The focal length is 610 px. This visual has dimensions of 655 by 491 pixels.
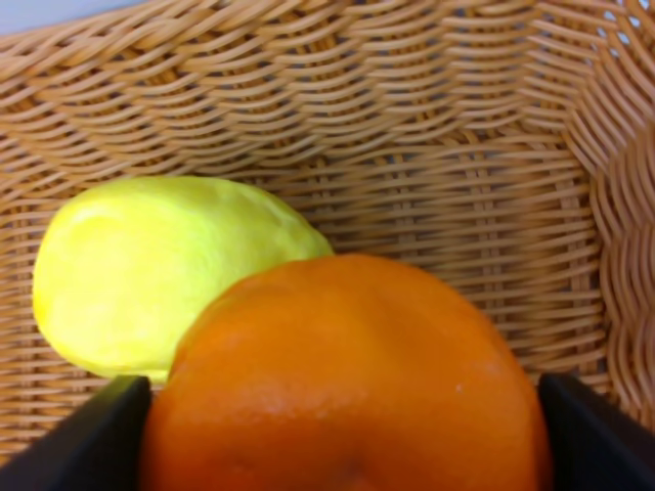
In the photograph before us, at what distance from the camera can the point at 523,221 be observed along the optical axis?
7.43 inches

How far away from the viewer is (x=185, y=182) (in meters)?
0.17

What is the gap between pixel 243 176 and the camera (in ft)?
0.70

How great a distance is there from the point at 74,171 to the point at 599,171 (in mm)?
173

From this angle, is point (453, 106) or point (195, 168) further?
point (195, 168)

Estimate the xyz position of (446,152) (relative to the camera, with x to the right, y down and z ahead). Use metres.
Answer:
(0.038, -0.030, 0.195)

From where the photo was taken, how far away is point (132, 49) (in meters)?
0.17

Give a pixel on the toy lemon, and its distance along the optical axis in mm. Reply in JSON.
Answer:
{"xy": [153, 272], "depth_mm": 158}

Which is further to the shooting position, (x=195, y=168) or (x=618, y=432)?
(x=195, y=168)

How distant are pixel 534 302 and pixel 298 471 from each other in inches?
4.71

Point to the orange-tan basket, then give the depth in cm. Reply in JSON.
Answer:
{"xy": [460, 123], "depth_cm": 19.1}

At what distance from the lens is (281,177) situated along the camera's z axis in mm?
210

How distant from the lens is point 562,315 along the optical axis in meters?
0.18

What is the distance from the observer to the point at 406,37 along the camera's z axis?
0.542 feet

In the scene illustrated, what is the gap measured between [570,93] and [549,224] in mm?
38

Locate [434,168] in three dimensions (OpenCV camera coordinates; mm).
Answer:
(34, -26, 197)

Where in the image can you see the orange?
[349,359]

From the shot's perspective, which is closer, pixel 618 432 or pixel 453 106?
pixel 618 432

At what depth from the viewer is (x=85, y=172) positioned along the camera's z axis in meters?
0.22

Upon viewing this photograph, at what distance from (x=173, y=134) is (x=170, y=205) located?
0.05 m
